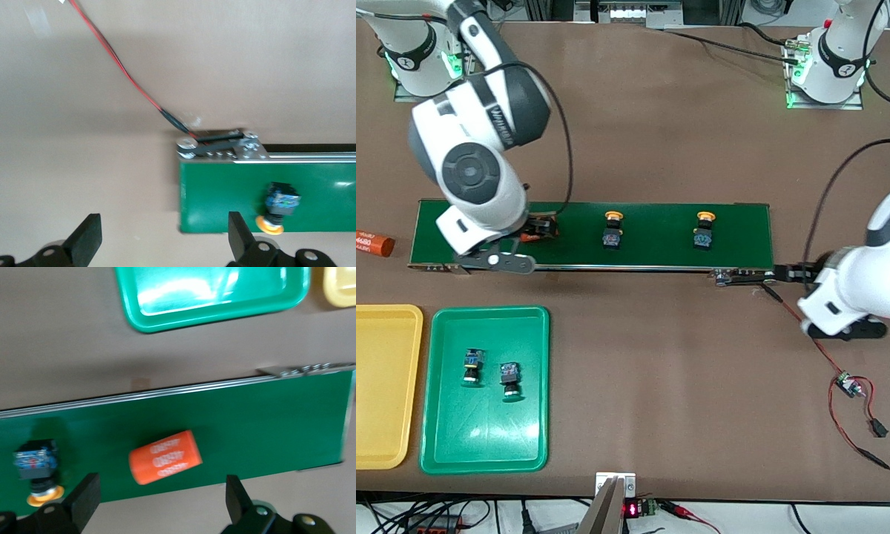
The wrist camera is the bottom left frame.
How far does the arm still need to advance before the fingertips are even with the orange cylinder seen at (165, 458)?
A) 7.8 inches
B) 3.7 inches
B) 3.7 inches
